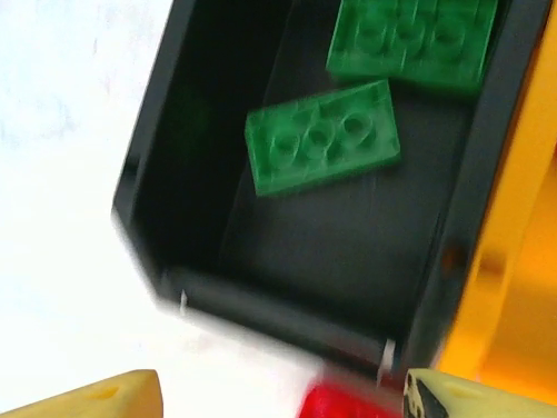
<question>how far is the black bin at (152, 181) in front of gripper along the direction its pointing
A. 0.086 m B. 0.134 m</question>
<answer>A</answer>
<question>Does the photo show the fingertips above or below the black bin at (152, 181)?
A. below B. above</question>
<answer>A</answer>
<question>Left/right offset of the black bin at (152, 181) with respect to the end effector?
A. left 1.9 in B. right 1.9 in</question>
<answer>A</answer>
